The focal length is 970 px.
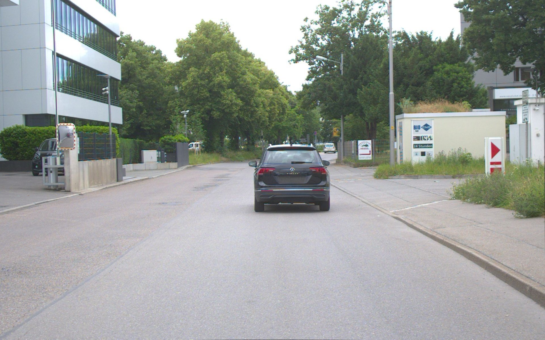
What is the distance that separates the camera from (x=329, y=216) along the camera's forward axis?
21511 mm

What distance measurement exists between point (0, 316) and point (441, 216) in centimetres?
1194

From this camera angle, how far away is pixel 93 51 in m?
64.0

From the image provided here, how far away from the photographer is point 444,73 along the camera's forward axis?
6266 centimetres

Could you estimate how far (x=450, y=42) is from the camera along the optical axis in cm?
6426

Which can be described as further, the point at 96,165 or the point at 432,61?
the point at 432,61

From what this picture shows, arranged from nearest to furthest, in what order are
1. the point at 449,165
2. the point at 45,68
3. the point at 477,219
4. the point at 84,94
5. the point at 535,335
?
1. the point at 535,335
2. the point at 477,219
3. the point at 449,165
4. the point at 45,68
5. the point at 84,94

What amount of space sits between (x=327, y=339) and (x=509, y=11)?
146 feet

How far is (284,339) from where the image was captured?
25.5 feet

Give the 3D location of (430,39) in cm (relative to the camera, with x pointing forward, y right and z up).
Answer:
(6523, 1074, 849)

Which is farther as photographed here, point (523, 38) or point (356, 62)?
point (356, 62)

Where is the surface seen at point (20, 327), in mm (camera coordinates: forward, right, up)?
(8478, -2182, -1392)

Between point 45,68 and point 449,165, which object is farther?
point 45,68

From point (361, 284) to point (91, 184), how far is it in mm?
26729

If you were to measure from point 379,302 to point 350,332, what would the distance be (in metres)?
1.64

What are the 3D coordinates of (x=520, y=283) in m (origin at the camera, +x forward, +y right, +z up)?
(10.27, 2.64, -1.23)

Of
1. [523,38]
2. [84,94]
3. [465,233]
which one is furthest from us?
[84,94]

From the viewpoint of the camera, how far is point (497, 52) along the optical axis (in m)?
50.3

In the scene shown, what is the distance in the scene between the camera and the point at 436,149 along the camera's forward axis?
44.1 meters

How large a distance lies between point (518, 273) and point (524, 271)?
145 millimetres

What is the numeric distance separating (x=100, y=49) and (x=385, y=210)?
46353mm

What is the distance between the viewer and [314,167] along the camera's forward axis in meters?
22.1

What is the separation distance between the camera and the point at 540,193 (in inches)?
670
